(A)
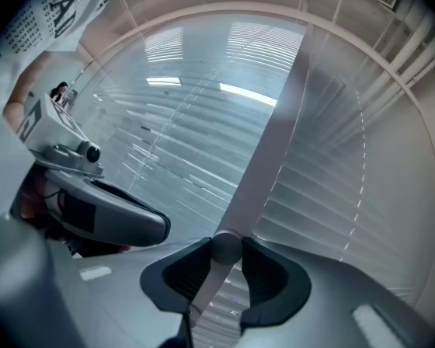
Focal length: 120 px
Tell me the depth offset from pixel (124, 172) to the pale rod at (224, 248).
-10.7 centimeters.
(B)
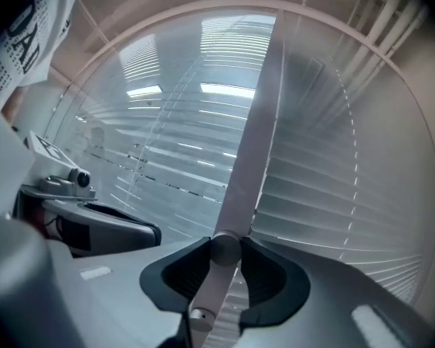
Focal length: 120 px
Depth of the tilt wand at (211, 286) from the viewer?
9.7 centimeters.
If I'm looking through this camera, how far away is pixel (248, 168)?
11.7 centimeters.
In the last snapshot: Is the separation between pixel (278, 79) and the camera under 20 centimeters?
Yep.
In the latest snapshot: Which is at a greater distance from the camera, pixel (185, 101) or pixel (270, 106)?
Pixel (185, 101).
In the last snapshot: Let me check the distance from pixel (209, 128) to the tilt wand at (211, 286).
21.1 centimeters.
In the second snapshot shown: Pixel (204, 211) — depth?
16.4 centimeters.
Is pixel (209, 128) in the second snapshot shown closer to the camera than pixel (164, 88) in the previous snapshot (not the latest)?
Yep.
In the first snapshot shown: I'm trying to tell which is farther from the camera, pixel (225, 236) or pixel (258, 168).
Pixel (258, 168).
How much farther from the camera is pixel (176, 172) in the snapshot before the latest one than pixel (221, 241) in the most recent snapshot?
7.2 centimeters.
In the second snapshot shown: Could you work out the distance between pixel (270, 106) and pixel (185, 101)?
15.8 centimeters.
